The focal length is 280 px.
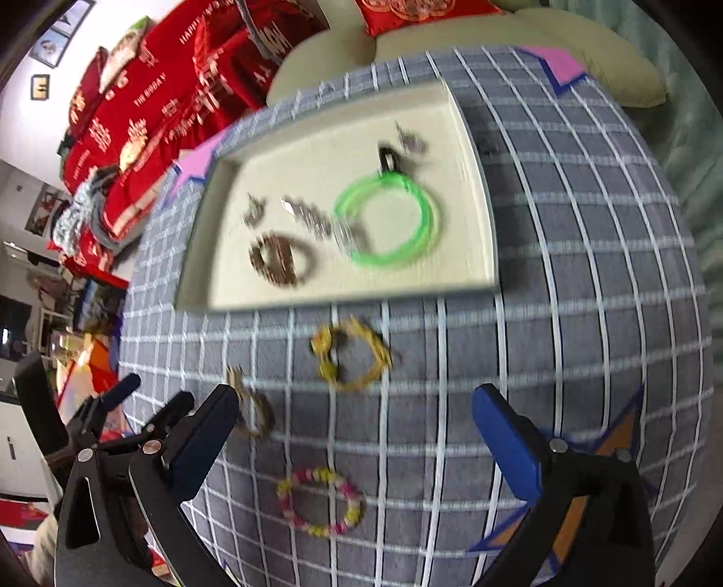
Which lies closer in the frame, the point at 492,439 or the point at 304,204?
the point at 492,439

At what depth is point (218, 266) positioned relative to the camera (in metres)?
0.274

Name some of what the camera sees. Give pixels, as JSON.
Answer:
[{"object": "sunflower bracelet", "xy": [350, 359]}]

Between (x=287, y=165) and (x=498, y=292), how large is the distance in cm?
24.7

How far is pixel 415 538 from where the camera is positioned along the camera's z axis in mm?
144

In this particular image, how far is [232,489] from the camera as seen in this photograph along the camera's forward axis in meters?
0.210

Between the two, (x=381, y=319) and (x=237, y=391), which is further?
(x=237, y=391)

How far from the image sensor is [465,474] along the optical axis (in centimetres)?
14.6

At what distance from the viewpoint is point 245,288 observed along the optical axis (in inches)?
9.81

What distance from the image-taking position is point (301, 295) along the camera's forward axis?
222mm

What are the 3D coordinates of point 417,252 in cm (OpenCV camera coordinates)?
(4.3, -3.9, 18.6)

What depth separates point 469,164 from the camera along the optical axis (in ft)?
0.608

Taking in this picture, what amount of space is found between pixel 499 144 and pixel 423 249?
124mm

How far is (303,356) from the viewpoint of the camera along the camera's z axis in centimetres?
21.0

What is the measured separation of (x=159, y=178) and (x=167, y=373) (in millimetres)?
1061

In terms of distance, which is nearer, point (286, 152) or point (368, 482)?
point (368, 482)

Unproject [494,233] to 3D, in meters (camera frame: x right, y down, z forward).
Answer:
(0.082, -0.044, 0.145)

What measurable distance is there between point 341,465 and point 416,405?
7.1 centimetres
